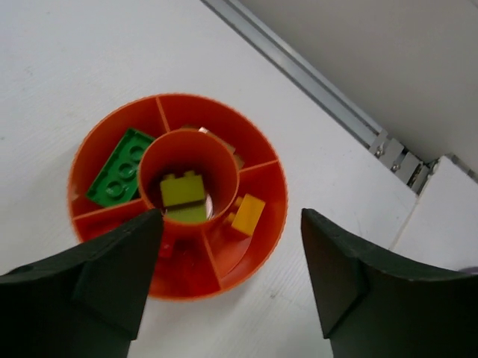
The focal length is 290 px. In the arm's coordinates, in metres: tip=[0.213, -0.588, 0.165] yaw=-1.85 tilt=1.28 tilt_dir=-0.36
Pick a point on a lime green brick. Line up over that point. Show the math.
Lime green brick: pixel (183, 188)
Going straight down, the gripper lands at: (194, 254)
Gap right in the picture: about -0.021 m
Gap up in the picture: about 0.039 m
Picture right, in the arm's axes = (cos(yaw), sin(yaw)) = (cos(-1.85), sin(-1.85)) = (-0.276, -0.961)
Picture up, in the arm's axes = (-sin(yaw), cos(yaw)) = (0.961, -0.276)
Move = gap right * picture right + gap up * picture up = -0.021 * (-0.276, -0.961) + 0.039 * (0.961, -0.276) = (0.043, 0.009) m
New position = tip + move = (0.213, -0.588) + (0.043, 0.009) = (0.256, -0.579) m
Distance to move = sqrt(0.043^2 + 0.009^2) = 0.044 m
Already lined up (within 0.02 m)? 0.044 >= 0.02, so no
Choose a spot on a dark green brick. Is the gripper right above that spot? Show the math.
Dark green brick: pixel (119, 168)
Going straight down, the gripper lands at: (194, 254)
Gap right in the picture: about -0.069 m
Gap up in the picture: about 0.054 m
Picture right, in the arm's axes = (cos(yaw), sin(yaw)) = (cos(-1.85), sin(-1.85)) = (-0.276, -0.961)
Picture up, in the arm's axes = (-sin(yaw), cos(yaw)) = (0.961, -0.276)
Move = gap right * picture right + gap up * picture up = -0.069 * (-0.276, -0.961) + 0.054 * (0.961, -0.276) = (0.071, 0.051) m
New position = tip + move = (0.213, -0.588) + (0.071, 0.051) = (0.284, -0.537) m
Distance to move = sqrt(0.071^2 + 0.051^2) = 0.087 m
Lined up (within 0.02 m)? 0.087 >= 0.02, so no
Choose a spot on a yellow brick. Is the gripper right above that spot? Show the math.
Yellow brick: pixel (248, 214)
Going straight down, the gripper lands at: (194, 254)
Gap right in the picture: about 0.035 m
Gap up in the picture: about 0.026 m
Picture right, in the arm's axes = (cos(yaw), sin(yaw)) = (cos(-1.85), sin(-1.85)) = (-0.276, -0.961)
Picture up, in the arm's axes = (-sin(yaw), cos(yaw)) = (0.961, -0.276)
Move = gap right * picture right + gap up * picture up = 0.035 * (-0.276, -0.961) + 0.026 * (0.961, -0.276) = (0.015, -0.041) m
New position = tip + move = (0.213, -0.588) + (0.015, -0.041) = (0.228, -0.629) m
Distance to move = sqrt(0.015^2 + (-0.041)^2) = 0.044 m
Lined up (within 0.02 m)? 0.044 >= 0.02, so no
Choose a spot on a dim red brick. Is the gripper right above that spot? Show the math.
Dim red brick: pixel (166, 250)
Going straight down, the gripper lands at: (194, 254)
Gap right in the picture: about -0.029 m
Gap up in the picture: about -0.008 m
Picture right, in the arm's axes = (cos(yaw), sin(yaw)) = (cos(-1.85), sin(-1.85)) = (-0.276, -0.961)
Picture up, in the arm's axes = (-sin(yaw), cos(yaw)) = (0.961, -0.276)
Move = gap right * picture right + gap up * picture up = -0.029 * (-0.276, -0.961) + (-0.008) * (0.961, -0.276) = (0.000, 0.030) m
New position = tip + move = (0.213, -0.588) + (0.000, 0.030) = (0.213, -0.558) m
Distance to move = sqrt(0.000^2 + 0.030^2) = 0.030 m
Lined up (within 0.02 m)? 0.030 >= 0.02, so no
